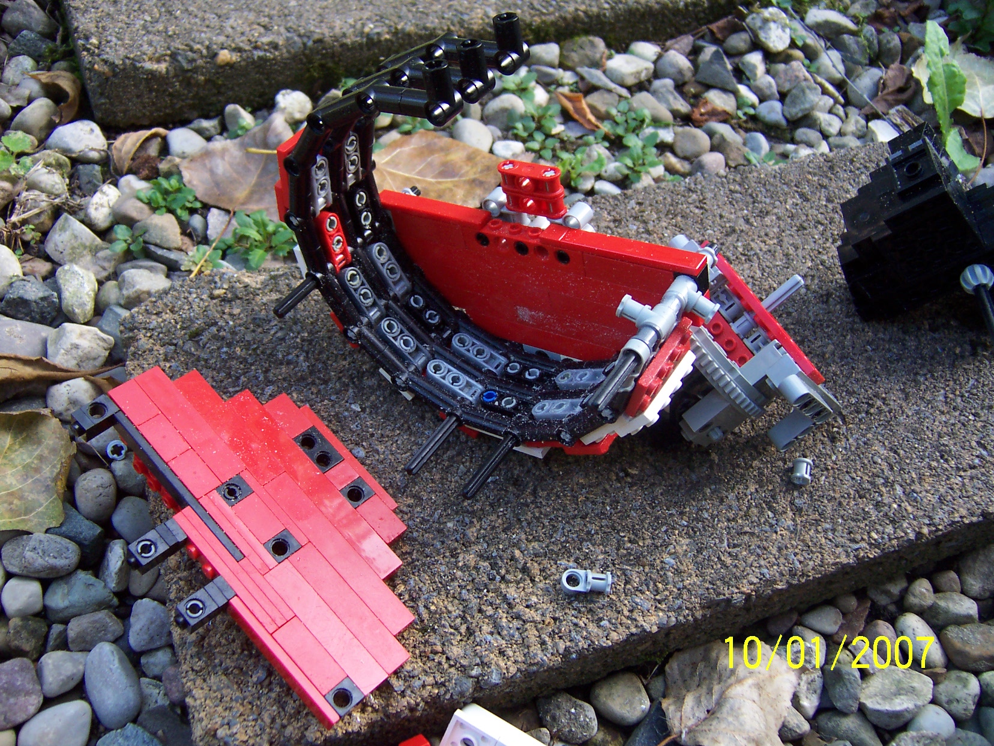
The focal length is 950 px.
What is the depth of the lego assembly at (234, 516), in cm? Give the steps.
Edge pixels: (120, 384), (385, 679)
Real size ≈ 12.9 cm
Apparent size = √((385 − 120)² + (679 − 384)²) = 397 px
Depth = focal length × real size / apparent size = 950 × 12.9 / 397 = 30.9 cm
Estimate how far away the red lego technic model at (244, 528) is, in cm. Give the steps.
Edge pixels: (122, 383), (387, 676)
Real size ≈ 12.9 cm
Apparent size = √((387 − 122)² + (676 − 383)²) = 395 px
Depth = focal length × real size / apparent size = 950 × 12.9 / 395 = 31.0 cm
